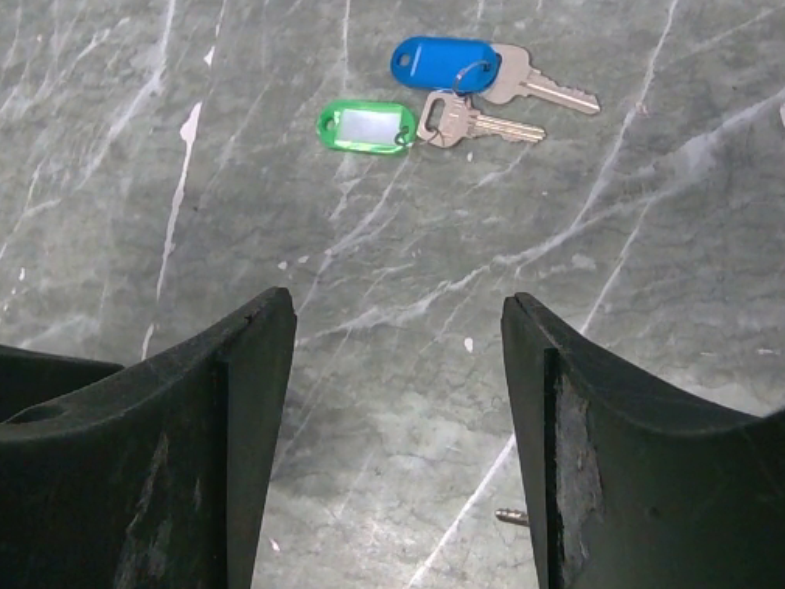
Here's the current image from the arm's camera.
Operator: Scanning the photo from top to bottom, which of the green-tagged key located at (366, 126) or the tiny metal pin located at (510, 516) would you reach last?
Robot: the tiny metal pin
Operator: If the photo is rotated 180 degrees, on which side of the tiny metal pin located at (510, 516) does the green-tagged key located at (366, 126) appear, left or right?
Robot: right
